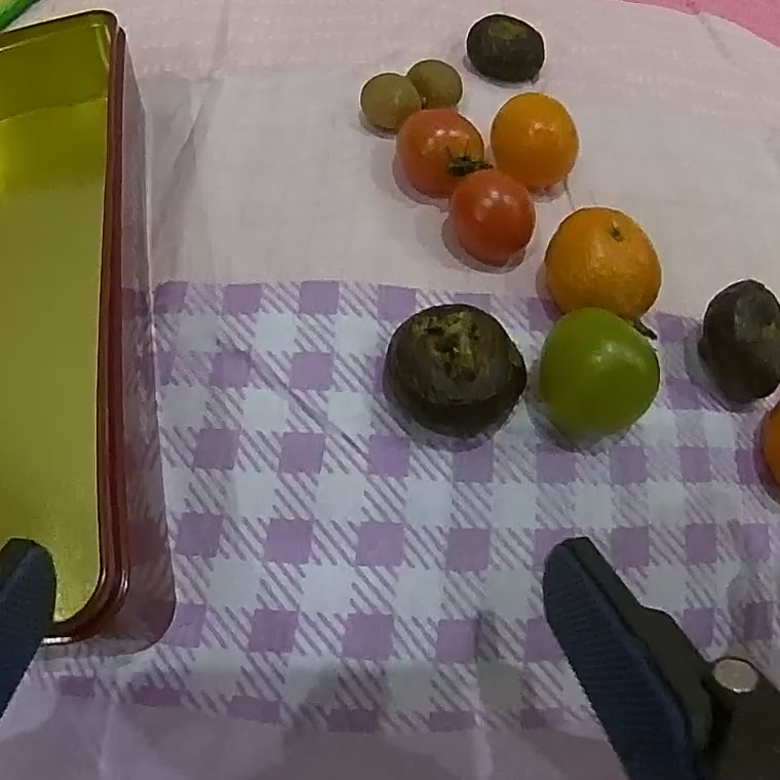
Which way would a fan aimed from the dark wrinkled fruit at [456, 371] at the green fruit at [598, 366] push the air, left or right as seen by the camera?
Right
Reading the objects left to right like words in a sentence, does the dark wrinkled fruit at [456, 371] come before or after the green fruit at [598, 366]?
Before
